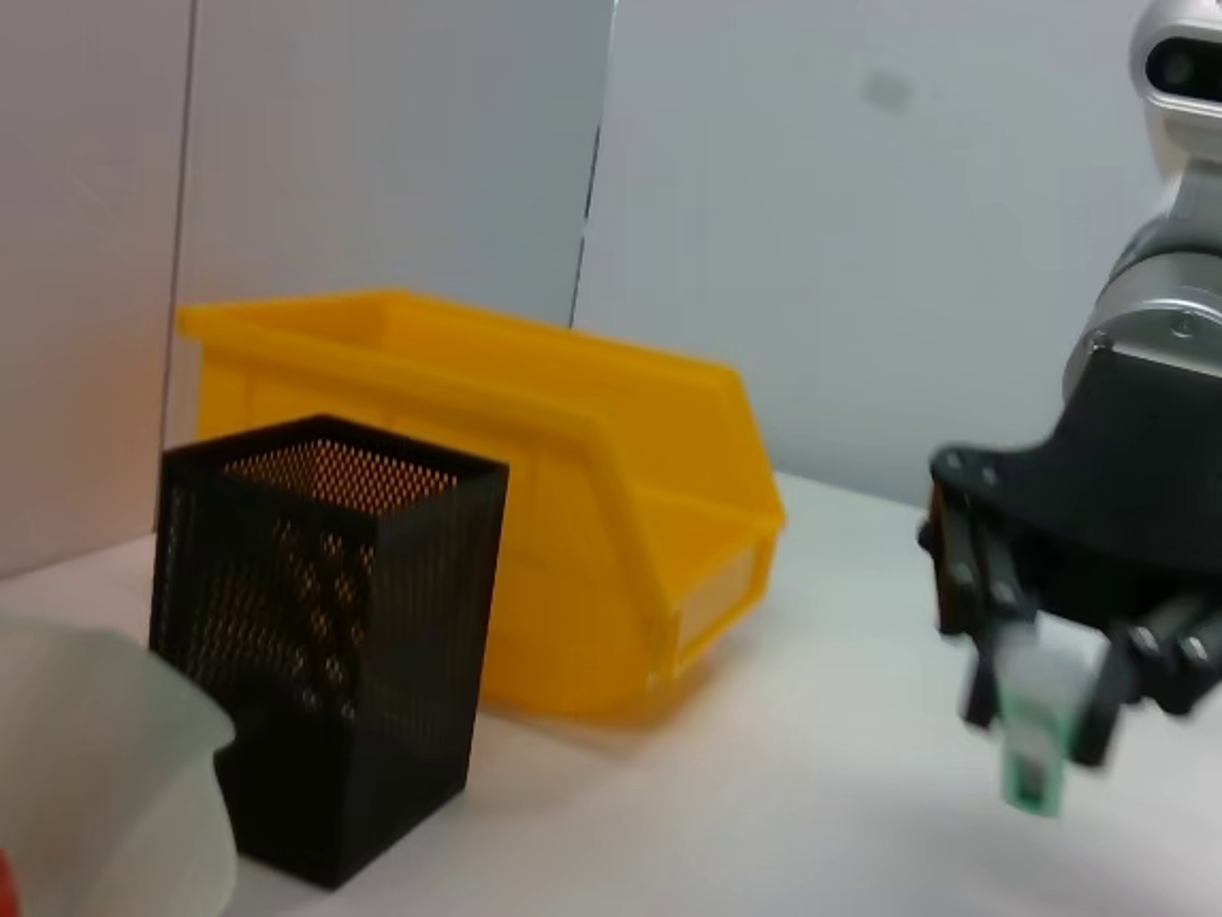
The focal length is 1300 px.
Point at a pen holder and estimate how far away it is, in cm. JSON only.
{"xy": [323, 640], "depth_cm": 35.1}
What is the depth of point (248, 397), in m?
0.504
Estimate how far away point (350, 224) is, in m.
0.692
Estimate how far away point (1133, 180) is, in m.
0.857
